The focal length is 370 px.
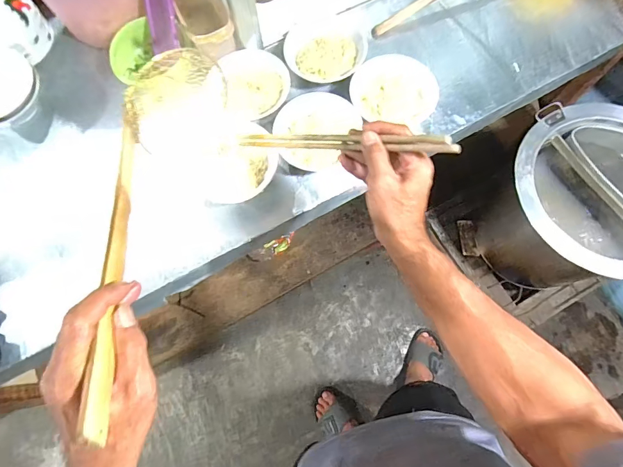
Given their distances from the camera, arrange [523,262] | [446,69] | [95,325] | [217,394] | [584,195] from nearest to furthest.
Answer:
[95,325] → [446,69] → [584,195] → [523,262] → [217,394]

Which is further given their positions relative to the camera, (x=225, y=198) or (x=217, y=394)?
(x=217, y=394)

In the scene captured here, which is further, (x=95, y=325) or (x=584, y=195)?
(x=584, y=195)

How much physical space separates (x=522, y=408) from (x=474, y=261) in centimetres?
84.0

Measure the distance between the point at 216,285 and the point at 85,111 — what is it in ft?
2.201

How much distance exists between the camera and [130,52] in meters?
0.762

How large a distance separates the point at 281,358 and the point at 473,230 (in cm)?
80.2

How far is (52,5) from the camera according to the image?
72.4 centimetres

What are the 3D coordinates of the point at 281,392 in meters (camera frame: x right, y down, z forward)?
(-0.110, 0.571, 1.334)

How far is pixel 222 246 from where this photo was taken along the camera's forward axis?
2.152 ft

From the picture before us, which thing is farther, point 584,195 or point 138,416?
point 584,195

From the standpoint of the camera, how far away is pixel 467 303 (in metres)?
0.375

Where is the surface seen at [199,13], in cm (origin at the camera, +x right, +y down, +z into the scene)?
(-23.9, -47.0, 79.2)

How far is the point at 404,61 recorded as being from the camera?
70.7cm

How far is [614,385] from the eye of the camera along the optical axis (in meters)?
1.262

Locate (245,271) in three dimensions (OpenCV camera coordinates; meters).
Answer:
(-0.228, 0.131, 1.272)

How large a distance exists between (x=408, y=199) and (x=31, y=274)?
66.1 cm

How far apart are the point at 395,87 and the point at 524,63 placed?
293 mm

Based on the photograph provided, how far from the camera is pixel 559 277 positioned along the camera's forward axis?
1077 millimetres

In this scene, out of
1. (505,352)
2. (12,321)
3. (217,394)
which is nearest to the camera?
(505,352)

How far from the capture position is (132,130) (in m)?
0.471

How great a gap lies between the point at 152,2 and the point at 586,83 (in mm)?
1032

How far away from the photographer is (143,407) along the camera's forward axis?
0.971ft
